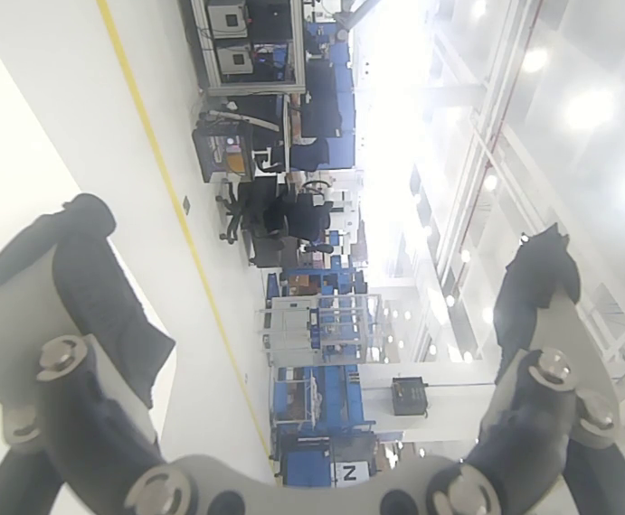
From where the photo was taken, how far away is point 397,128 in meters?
5.607

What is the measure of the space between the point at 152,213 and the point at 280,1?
66.25 inches

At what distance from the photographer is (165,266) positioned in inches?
94.99

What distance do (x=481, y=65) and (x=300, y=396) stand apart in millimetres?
5243

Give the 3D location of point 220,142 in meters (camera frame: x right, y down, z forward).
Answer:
(-0.688, -0.882, 2.980)

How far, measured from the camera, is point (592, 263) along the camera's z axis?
171.12 inches

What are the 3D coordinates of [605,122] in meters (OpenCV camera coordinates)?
(2.881, -1.342, 3.772)

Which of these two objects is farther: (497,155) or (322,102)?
(497,155)

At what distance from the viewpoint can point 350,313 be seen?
19.129 ft

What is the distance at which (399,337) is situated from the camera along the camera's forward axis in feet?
21.099

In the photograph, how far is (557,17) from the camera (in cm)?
412.3

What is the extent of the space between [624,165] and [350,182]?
2.914m

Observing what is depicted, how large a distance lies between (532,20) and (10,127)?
18.265ft

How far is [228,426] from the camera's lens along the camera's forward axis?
3.841m

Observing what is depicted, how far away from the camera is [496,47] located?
481.2cm

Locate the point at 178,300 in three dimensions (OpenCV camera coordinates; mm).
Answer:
(-849, 257, 2629)

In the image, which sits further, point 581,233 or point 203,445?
point 581,233

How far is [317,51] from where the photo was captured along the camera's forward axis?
3417 mm

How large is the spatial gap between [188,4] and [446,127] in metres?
4.361

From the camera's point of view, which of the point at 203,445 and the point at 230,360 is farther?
the point at 230,360

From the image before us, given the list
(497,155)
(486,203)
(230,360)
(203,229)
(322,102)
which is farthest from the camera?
(486,203)

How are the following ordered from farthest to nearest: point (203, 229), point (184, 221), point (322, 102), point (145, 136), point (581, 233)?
point (581, 233)
point (322, 102)
point (203, 229)
point (184, 221)
point (145, 136)

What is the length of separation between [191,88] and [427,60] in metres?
4.389
